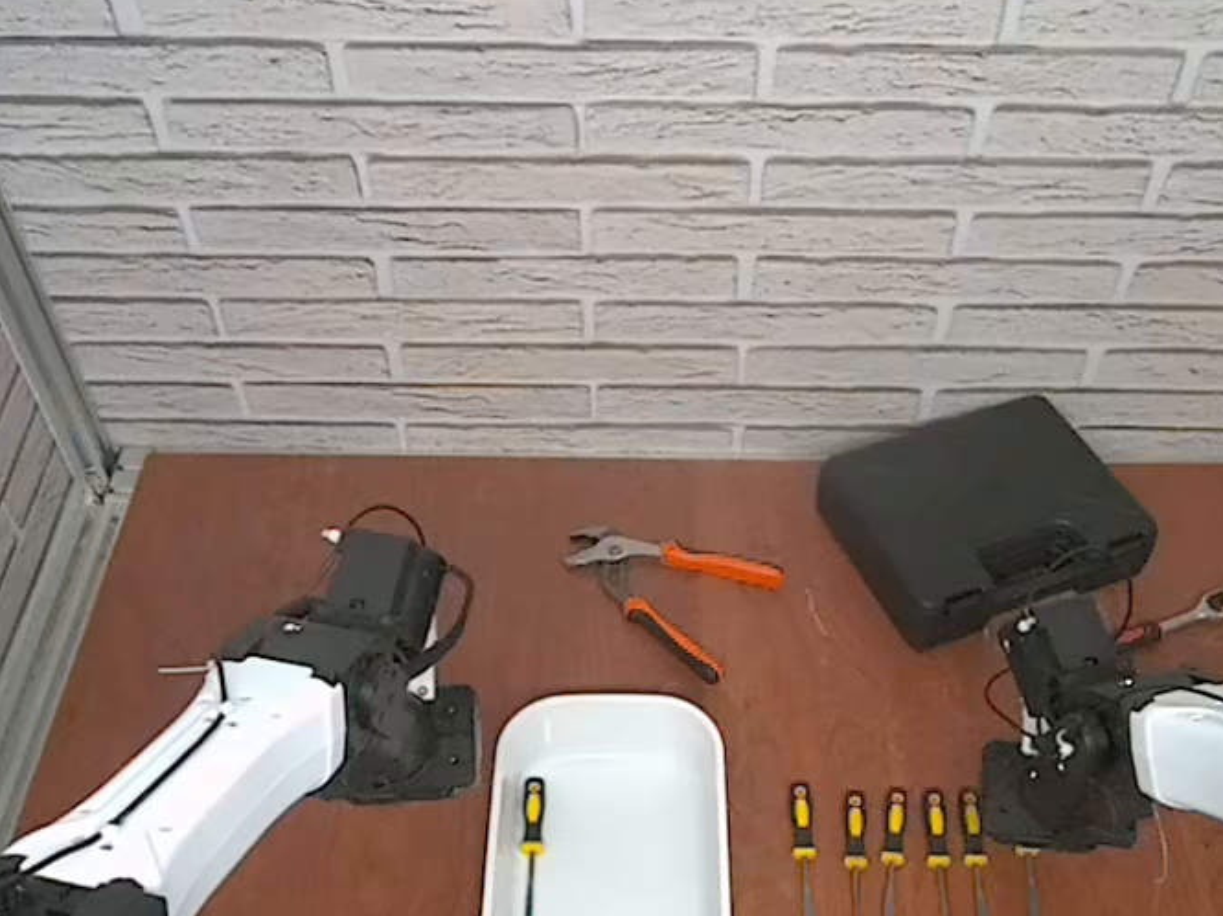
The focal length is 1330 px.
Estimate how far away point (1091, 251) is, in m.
1.101
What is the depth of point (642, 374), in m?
1.197
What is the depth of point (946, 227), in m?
1.084
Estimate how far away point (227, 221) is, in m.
1.077
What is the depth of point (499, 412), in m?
1.236
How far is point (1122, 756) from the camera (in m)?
0.724
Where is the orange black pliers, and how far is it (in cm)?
(613, 552), 115.0 cm
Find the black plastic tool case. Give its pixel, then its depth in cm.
(955, 523), 112.7 cm
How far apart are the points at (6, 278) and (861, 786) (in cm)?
79.9
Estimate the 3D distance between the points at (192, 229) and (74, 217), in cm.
9.1
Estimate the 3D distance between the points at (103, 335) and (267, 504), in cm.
20.0
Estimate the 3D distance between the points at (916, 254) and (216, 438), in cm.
66.4
